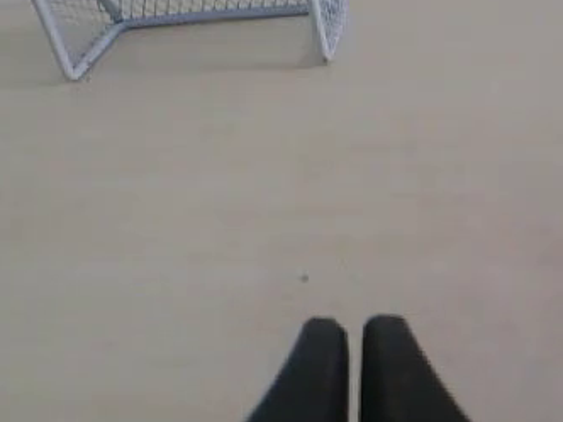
direct distance the spot at pixel (68, 141)–the spot at pixel (128, 260) (centimeters): 15
the spot at pixel (68, 141) depth (centimeters): 56
depth of the spot at pixel (543, 278) (centimeters): 37
the spot at pixel (75, 314) depth estimate (centimeters): 42
the spot at pixel (543, 278) / the spot at pixel (194, 199) distance (centimeters): 20
